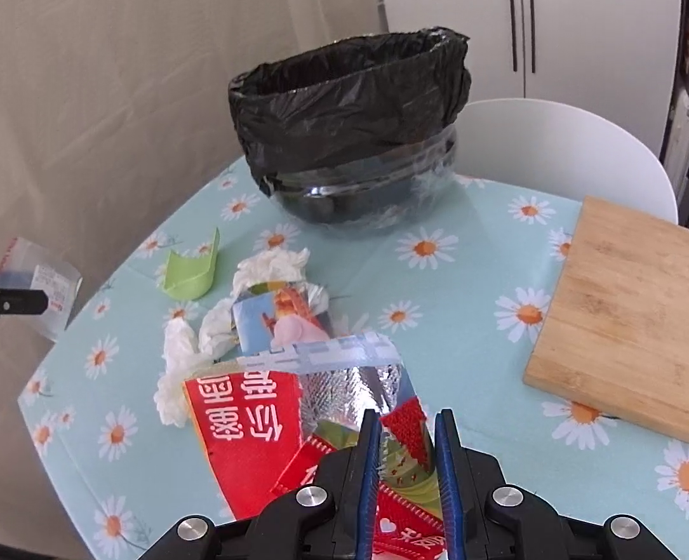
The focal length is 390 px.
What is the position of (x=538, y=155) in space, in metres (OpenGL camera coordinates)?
(0.261, 0.181, -0.476)

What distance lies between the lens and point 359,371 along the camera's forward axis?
5.38 inches

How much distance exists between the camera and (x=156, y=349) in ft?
1.318

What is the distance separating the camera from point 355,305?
0.367 m

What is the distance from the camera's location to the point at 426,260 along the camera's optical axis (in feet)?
1.264

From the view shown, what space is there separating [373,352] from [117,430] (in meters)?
0.341

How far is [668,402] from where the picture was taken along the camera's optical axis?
0.200 meters

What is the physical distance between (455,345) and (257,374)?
211mm

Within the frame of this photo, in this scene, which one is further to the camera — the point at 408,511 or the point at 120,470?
the point at 120,470

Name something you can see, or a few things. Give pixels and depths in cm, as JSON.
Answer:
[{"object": "red foil snack wrapper", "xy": [275, 431], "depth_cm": 13.2}]

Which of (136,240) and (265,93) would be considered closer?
(265,93)

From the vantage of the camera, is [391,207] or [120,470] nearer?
[120,470]

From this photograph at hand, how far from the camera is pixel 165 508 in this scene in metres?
0.266

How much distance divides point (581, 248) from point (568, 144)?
0.699ft

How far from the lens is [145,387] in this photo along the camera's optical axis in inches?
14.42

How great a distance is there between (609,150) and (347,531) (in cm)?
52.5

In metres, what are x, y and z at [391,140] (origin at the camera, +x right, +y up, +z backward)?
(0.038, 0.122, -0.324)

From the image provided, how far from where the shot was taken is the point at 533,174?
0.485 meters
